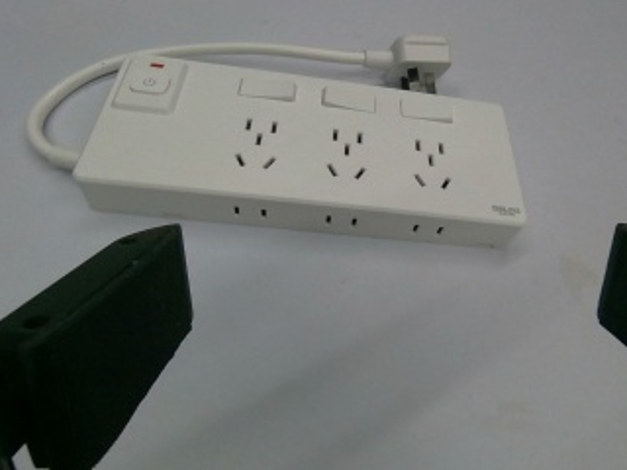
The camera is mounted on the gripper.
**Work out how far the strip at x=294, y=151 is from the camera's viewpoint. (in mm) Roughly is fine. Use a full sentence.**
The scene depth at the strip at x=294, y=151 is 211 millimeters.

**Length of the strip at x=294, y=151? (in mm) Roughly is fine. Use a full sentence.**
The longest measurement of the strip at x=294, y=151 is around 254 millimeters.

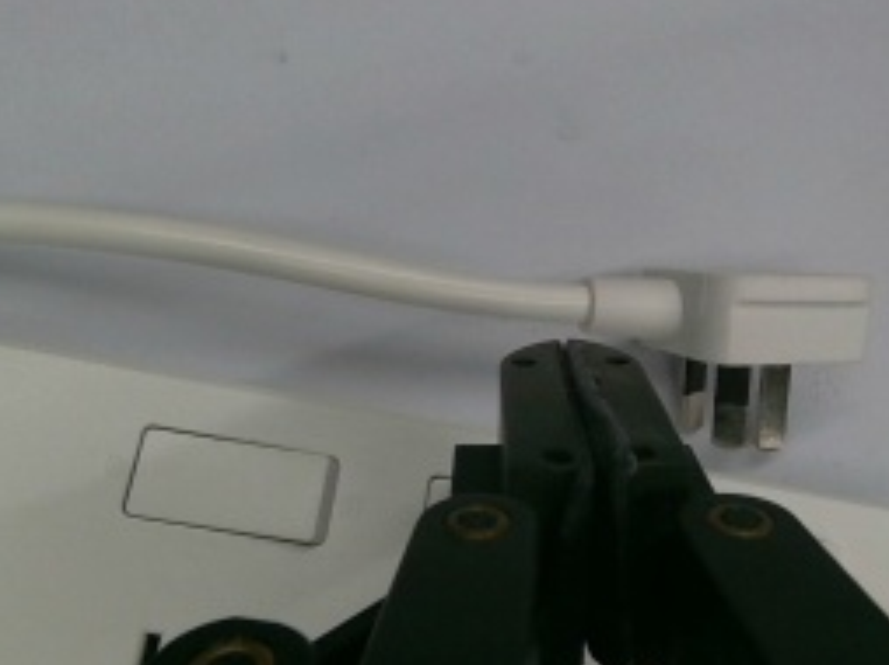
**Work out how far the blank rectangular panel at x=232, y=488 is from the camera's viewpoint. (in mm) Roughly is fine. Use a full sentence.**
The scene depth at the blank rectangular panel at x=232, y=488 is 115 millimeters.

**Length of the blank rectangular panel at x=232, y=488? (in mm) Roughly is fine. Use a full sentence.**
The longest measurement of the blank rectangular panel at x=232, y=488 is around 29 millimeters.

